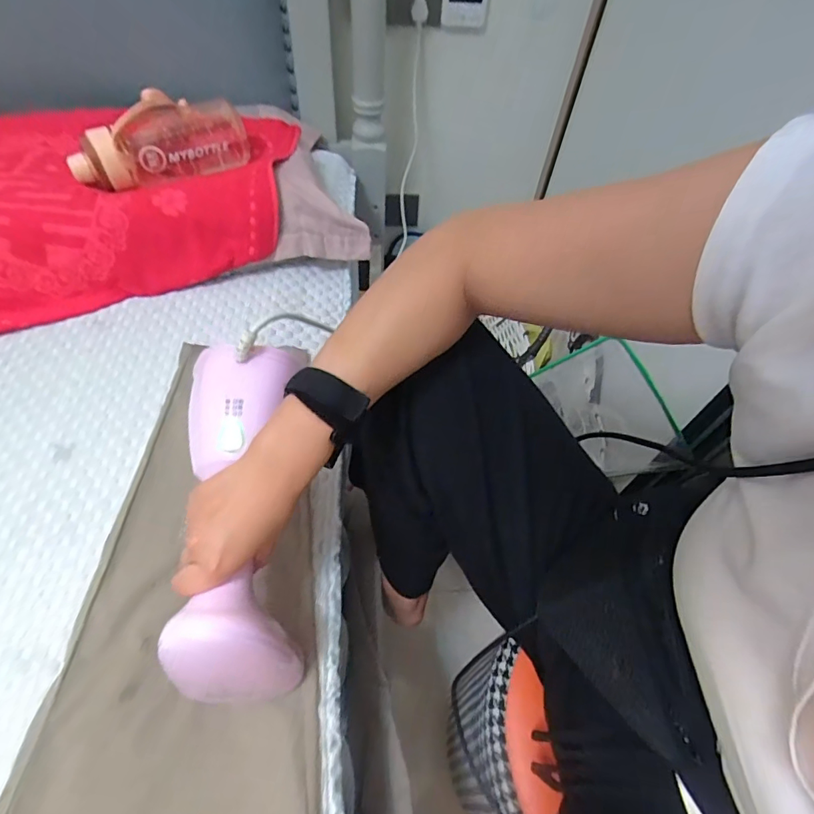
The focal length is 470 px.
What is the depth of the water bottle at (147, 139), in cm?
61.9
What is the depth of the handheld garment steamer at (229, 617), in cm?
37.8
